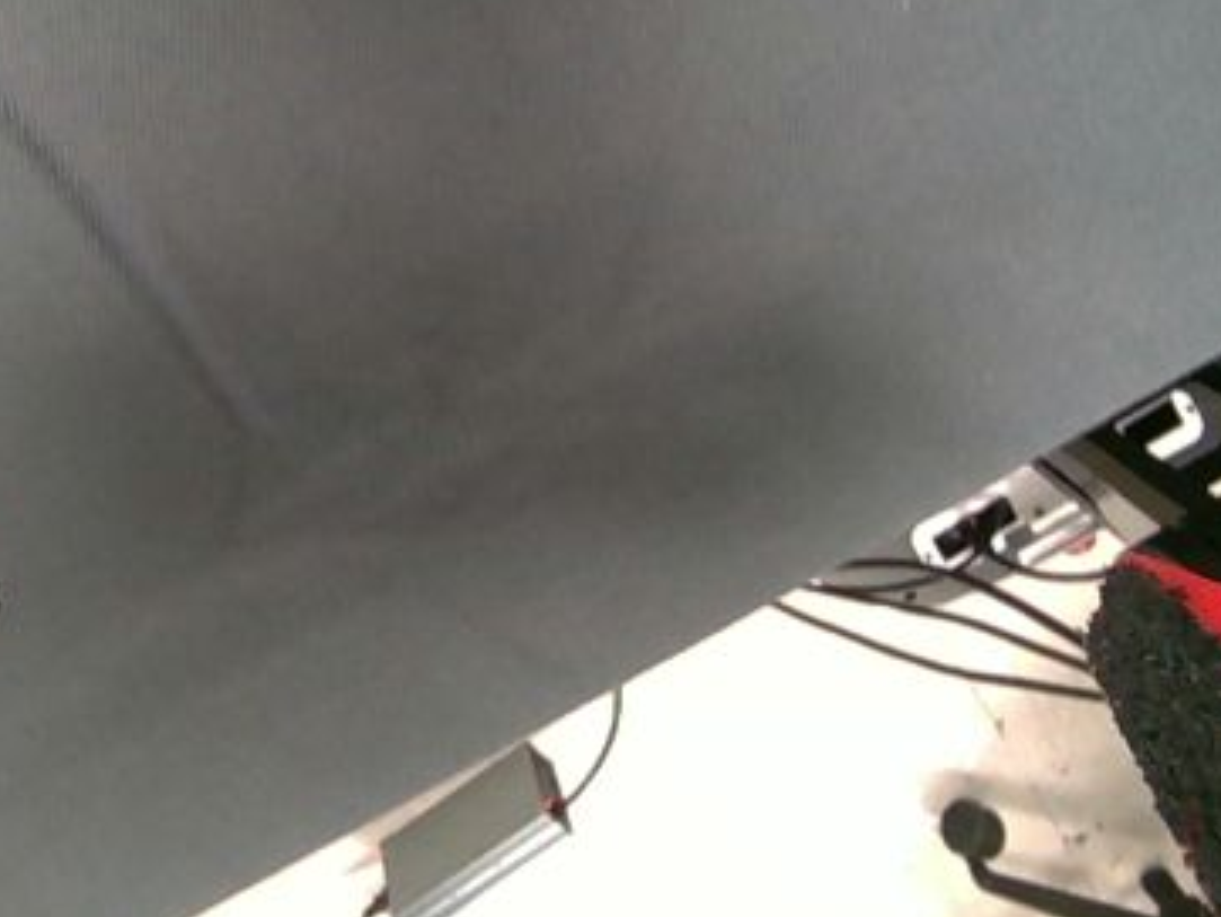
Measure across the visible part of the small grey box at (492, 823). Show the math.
True span ≈ 22.2 cm
Edges: (390, 897), (557, 777)
Span in pixels = √((557 - 390)² + (897 - 777)²) = 206 px
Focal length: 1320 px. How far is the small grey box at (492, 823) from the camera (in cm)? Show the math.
Depth = focal length × true span / span in pixels = 1320 × 22.2 / 206 = 142.3 cm
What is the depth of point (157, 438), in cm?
15.5
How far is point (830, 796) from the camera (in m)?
1.45
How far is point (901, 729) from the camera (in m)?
1.42
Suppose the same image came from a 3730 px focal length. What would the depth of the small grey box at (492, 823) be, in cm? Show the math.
Depth = focal length × true span / span in pixels = 3730 × 22.2 / 206 = 402.0 cm
